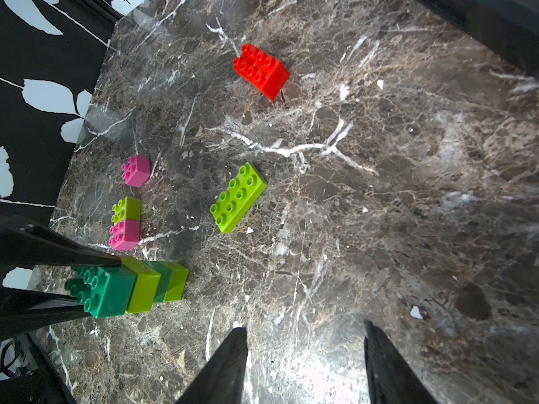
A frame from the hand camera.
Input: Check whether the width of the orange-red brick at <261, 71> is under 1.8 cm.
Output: Nope
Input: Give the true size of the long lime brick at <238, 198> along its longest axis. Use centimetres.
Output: 6.3 cm
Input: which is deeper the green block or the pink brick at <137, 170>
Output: The pink brick
